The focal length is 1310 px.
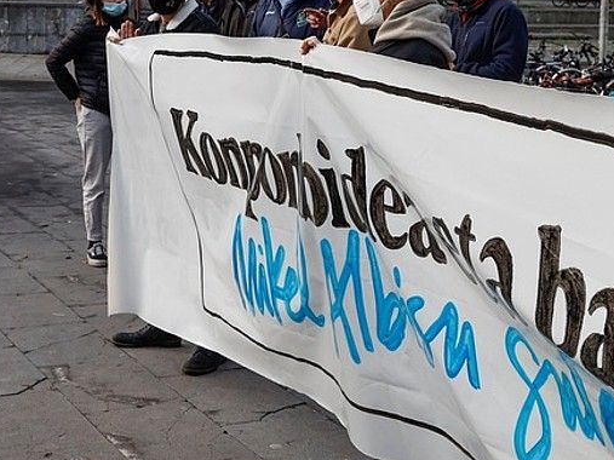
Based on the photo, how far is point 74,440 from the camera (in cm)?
504

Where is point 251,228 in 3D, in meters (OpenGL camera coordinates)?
(-0.21, 0.01, -4.86)

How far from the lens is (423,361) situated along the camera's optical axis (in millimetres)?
3750

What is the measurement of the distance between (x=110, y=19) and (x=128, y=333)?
2453mm

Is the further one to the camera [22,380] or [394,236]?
[22,380]

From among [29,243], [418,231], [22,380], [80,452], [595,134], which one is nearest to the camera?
[595,134]

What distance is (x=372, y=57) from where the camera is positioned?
4026mm

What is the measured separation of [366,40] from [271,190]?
874mm

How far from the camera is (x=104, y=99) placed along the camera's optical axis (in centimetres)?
806

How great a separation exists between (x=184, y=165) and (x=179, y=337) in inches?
30.7

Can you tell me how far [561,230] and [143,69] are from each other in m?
3.07

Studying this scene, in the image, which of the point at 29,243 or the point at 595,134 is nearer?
the point at 595,134

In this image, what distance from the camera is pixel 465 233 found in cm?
342

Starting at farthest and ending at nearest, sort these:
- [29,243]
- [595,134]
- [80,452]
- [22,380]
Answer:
[29,243], [22,380], [80,452], [595,134]

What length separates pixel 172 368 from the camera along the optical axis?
6.00m

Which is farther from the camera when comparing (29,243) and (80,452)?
(29,243)

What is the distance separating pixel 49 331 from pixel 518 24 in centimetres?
283

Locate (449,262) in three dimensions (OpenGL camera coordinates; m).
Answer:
(0.39, -0.09, -3.54)

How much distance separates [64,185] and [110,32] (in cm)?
402

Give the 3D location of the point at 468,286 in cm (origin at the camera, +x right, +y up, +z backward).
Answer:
(43, -15, -346)

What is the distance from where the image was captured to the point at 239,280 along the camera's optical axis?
5.00 metres

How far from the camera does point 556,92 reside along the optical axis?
125 inches

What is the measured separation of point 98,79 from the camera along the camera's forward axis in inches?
320
